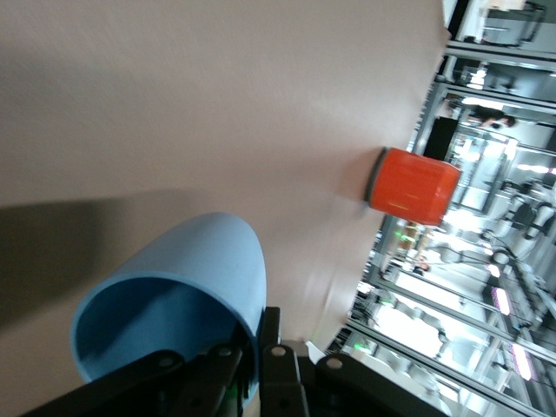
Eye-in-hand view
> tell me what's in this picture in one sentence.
a black gripper is at a light blue cup near a plain pale surface, with a red-orange cup-like object further off and a cluttered, brightly lit room with metal framing in the background.
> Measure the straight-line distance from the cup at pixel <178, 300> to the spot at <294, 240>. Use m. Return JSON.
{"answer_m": 0.379}
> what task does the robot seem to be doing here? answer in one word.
grasping
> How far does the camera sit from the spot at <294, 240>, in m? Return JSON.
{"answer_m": 0.569}
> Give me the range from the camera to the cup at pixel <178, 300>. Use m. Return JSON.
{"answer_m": 0.199}
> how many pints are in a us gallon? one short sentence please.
there are 8 pints in a us gallon.
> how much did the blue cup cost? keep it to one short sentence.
i can't tell its price from a photo.
